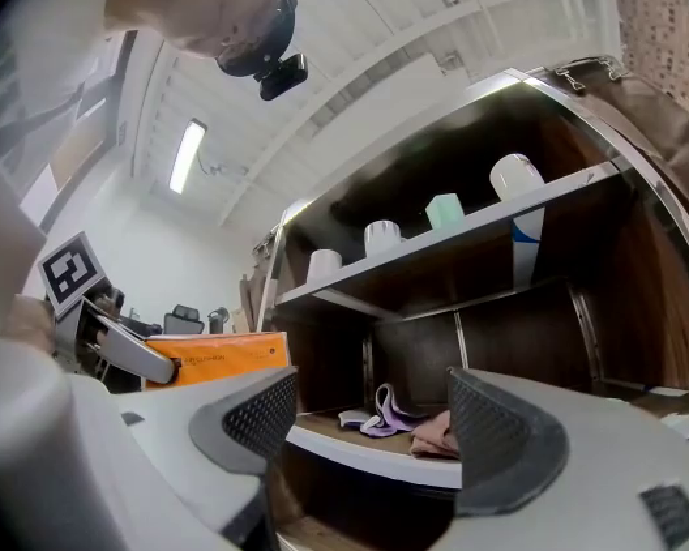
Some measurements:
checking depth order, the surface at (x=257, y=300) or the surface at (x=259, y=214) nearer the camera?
surface at (x=257, y=300)

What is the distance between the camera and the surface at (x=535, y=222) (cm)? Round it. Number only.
20

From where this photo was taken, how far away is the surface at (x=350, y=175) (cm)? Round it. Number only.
44

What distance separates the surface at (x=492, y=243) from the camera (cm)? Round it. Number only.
25

